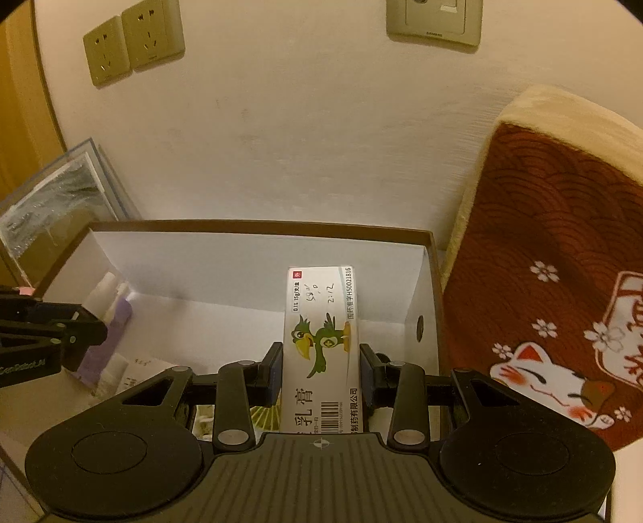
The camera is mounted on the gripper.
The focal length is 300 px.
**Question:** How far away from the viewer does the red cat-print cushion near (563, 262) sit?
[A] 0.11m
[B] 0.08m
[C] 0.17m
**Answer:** [A]

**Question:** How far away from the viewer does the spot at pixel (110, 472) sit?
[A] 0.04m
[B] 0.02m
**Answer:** [A]

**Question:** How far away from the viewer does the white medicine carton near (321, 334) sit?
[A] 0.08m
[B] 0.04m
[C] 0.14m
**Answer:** [C]

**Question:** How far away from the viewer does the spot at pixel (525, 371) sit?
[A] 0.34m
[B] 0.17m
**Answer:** [B]

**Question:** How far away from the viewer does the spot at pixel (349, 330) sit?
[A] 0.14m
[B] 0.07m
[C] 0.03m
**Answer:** [A]

